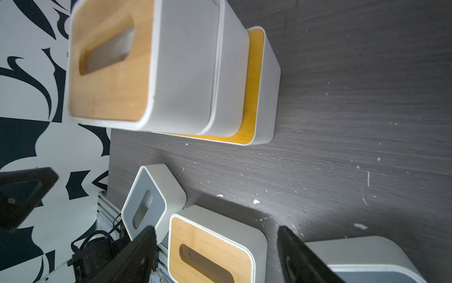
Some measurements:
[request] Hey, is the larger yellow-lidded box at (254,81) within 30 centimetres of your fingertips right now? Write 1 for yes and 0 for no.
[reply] 1
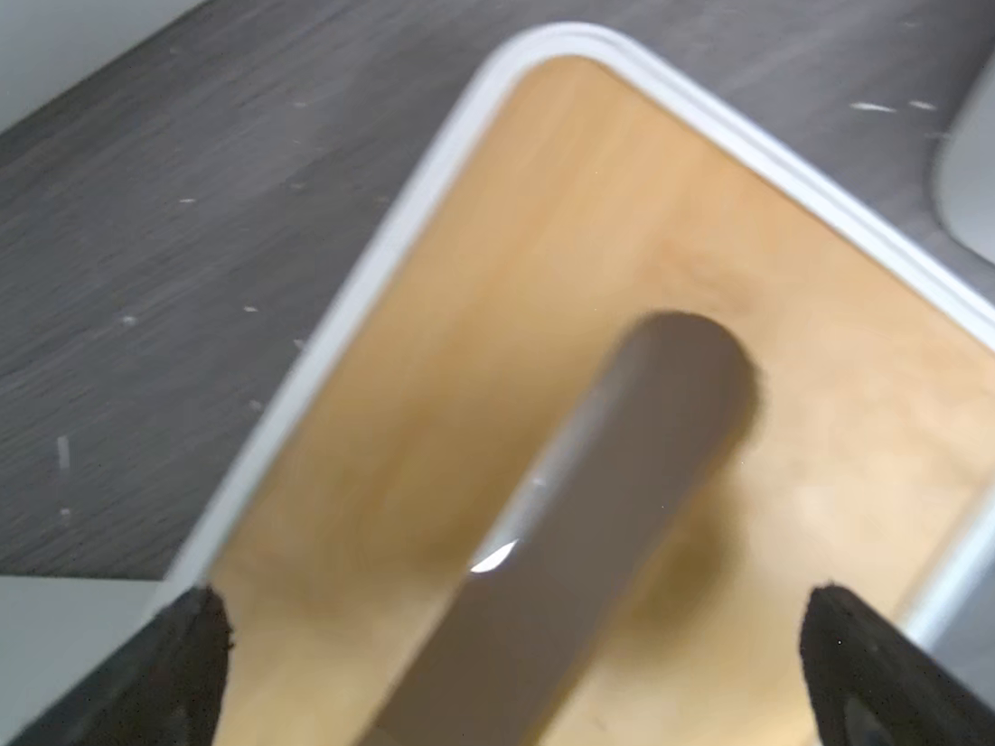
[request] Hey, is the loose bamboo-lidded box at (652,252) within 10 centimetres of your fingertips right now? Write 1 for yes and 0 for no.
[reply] 1
